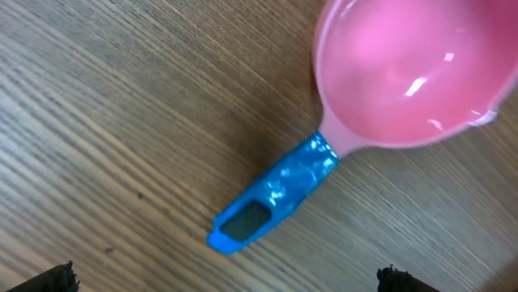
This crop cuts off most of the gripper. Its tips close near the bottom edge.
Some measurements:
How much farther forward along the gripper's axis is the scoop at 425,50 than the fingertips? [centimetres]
about 7.9 cm

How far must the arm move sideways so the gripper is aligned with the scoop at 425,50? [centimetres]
8.4 cm right

